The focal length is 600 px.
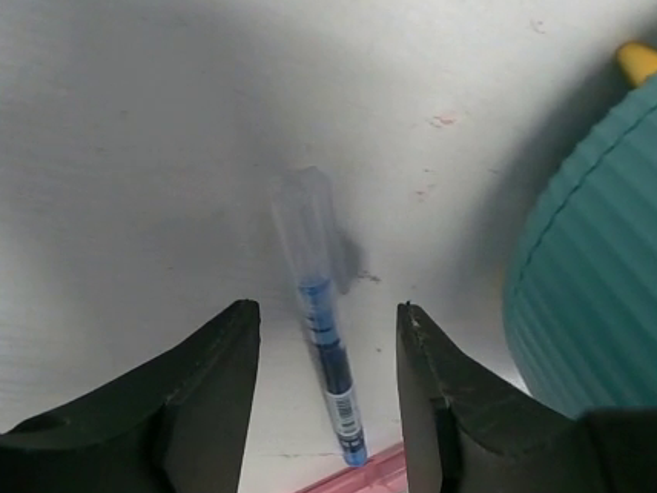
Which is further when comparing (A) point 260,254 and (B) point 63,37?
(A) point 260,254

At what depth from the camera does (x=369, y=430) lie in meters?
0.237

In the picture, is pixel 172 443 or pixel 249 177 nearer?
pixel 172 443

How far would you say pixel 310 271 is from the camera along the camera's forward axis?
163 millimetres

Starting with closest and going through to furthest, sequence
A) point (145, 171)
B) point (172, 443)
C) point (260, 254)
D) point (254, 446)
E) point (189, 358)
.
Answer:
point (172, 443)
point (189, 358)
point (145, 171)
point (260, 254)
point (254, 446)

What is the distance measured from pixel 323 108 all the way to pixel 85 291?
7.1cm

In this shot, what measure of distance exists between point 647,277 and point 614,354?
0.017 metres

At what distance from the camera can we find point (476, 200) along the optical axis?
16.3 centimetres

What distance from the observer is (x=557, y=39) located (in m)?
0.135

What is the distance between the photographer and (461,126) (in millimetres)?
144

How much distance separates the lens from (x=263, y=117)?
12.7 cm

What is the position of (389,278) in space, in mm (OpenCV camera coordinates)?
(18, 9, 176)

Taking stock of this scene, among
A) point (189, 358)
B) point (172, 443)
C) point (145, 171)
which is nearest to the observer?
point (172, 443)

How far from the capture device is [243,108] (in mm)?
124

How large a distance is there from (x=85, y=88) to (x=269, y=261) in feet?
0.207

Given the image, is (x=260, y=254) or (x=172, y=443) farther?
(x=260, y=254)

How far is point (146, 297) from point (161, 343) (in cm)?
1.9

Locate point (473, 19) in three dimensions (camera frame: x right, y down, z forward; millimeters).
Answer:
(31, -48, 125)

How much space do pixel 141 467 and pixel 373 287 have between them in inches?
4.50

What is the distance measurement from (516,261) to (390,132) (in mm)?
46

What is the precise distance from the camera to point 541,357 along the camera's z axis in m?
0.145

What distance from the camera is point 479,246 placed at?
6.98 inches

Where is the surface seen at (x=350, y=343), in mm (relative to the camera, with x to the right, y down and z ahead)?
(7, 31, 192)
